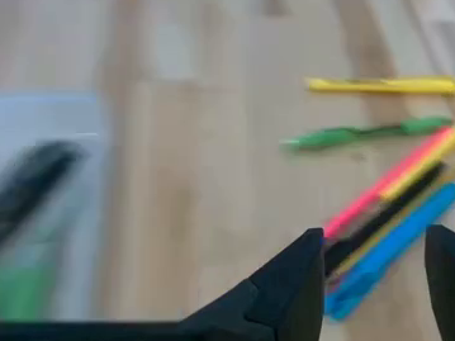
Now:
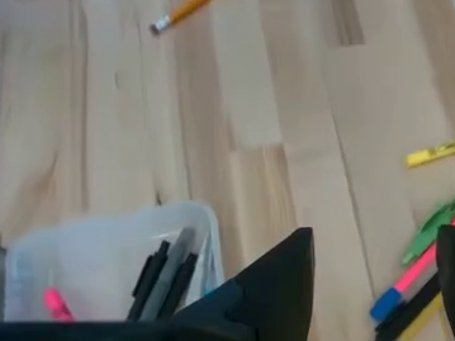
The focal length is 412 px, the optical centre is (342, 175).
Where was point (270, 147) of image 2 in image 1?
[182, 82]
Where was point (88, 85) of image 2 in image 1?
[21, 24]
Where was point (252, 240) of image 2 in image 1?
[145, 151]
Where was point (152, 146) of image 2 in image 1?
[68, 72]
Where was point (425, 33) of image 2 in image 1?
[343, 16]
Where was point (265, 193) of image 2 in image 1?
[168, 115]
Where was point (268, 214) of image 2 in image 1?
[166, 132]
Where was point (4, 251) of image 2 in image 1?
out of view
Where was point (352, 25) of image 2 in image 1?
[279, 6]
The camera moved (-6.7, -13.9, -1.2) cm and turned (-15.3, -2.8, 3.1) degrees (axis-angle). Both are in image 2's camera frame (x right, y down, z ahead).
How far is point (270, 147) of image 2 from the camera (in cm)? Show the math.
Same point in image 1: (182, 82)
Lens distortion: small
With the camera's turn undone = (182, 82) rotated by (15.3, 2.8, -3.1) degrees = (182, -32)
Shift in y = -32 - 147 = -179 px
Pixels from centre = -32 - 175 = -207 px
Depth = (focal length * move down - pixels from centre * move ahead) / shift = (412 * (-13.9) - (-207) * (-1.2)) / (-179) = (-5726.8 - 248.4) / (-179) = -5975.2 / (-179) = 33.4 cm
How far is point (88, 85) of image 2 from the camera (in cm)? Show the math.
Same point in image 1: (21, 24)
Lens distortion: too large to triangulate
Depth ≈ 34.7 cm
